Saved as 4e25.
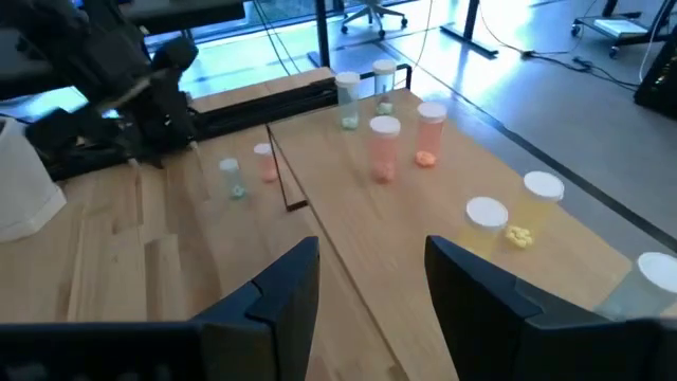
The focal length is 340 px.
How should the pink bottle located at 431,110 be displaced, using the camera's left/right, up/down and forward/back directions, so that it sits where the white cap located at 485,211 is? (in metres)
0.012 m right / 0.087 m down / 0.094 m back
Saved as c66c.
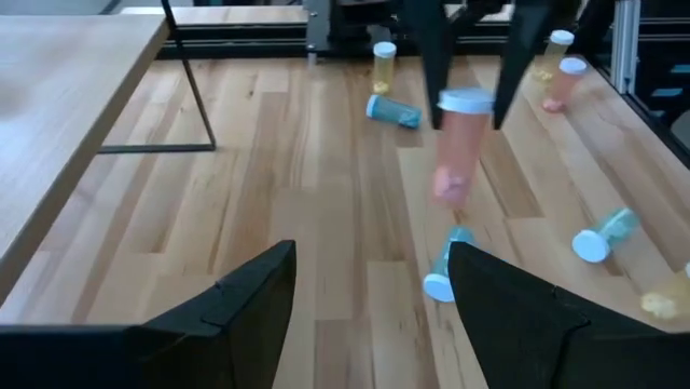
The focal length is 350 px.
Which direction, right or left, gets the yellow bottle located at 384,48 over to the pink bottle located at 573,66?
right
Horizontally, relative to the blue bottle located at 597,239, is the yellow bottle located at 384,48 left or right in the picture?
left
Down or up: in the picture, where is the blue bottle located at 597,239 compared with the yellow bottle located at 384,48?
down
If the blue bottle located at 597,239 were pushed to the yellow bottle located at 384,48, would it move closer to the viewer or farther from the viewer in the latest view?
farther
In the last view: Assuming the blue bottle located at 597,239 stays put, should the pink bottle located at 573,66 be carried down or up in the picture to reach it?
down
